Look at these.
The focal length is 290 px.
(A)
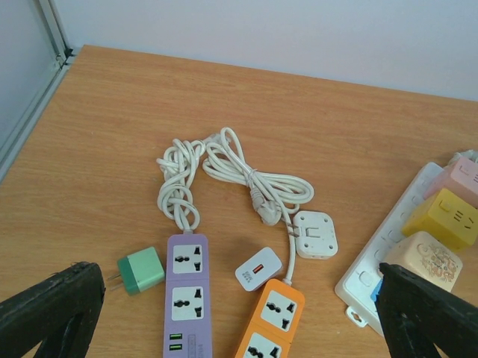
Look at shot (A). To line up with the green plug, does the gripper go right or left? left
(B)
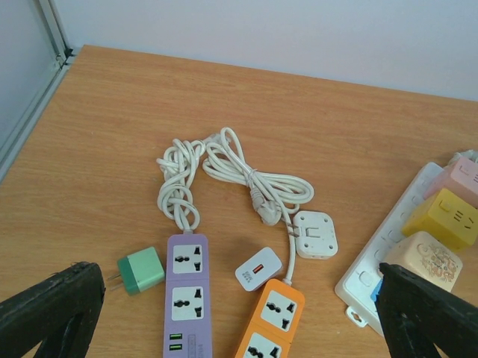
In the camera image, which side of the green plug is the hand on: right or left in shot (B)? right
